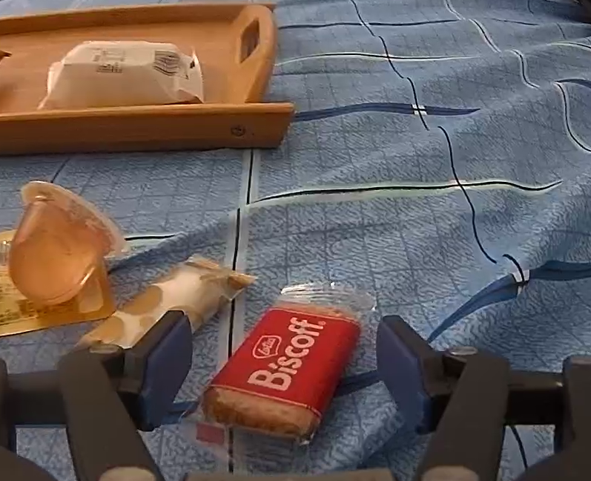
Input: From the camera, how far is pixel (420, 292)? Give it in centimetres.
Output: About 20.7 cm
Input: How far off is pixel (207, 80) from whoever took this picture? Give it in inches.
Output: About 14.7 in
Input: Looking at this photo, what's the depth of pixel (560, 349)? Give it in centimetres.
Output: About 17.3 cm
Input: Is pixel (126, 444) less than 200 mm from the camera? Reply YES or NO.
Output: YES
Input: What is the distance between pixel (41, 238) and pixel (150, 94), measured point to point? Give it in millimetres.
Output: About 162 mm
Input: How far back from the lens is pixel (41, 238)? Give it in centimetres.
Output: About 18.7 cm
